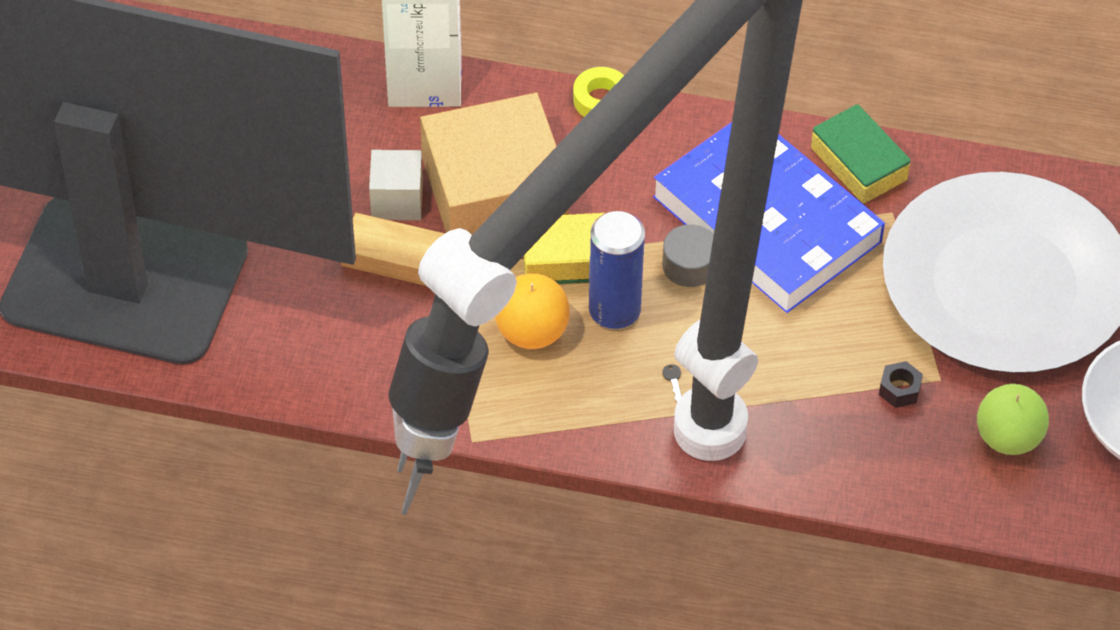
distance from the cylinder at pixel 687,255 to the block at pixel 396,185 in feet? 1.0ft.
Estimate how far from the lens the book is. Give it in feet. 10.1ft.
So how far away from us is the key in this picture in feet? 9.9ft.
